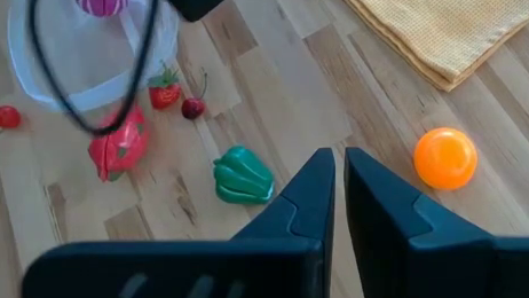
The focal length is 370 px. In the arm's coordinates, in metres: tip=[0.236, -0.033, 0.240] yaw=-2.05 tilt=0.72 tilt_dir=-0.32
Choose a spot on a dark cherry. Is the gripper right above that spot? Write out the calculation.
Dark cherry: pixel (194, 108)
Spot straight below the gripper: (349, 216)
Gap right in the picture ≈ -0.159 m
Gap up in the picture ≈ 0.107 m
Picture right, in the arm's axes = (cos(yaw), sin(yaw)) = (cos(-2.05), sin(-2.05)) = (-0.461, -0.887)
Picture up, in the arm's axes = (-sin(yaw), cos(yaw)) = (0.887, -0.461)
Move = gap right × picture right + gap up × picture up = -0.159 × (-0.461, -0.887) + 0.107 × (0.887, -0.461) = (0.168, 0.092) m
Goal = tip + move = (0.236, -0.033) + (0.168, 0.092) = (0.404, 0.059) m
Distance to move = √(0.168² + 0.092²) = 0.192 m
Lined up (within 0.02 m)? 0.192 ≥ 0.02, so no
